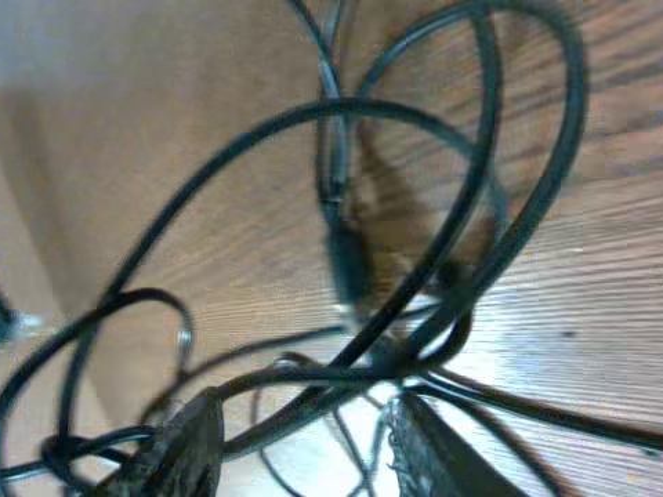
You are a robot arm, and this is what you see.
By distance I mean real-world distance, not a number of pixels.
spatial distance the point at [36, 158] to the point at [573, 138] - 23.2 inches.
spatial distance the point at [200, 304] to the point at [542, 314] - 9.3 inches.
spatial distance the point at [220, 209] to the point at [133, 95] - 4.3 inches.
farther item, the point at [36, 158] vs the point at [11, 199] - The point at [11, 199].
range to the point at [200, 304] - 12.4 inches.
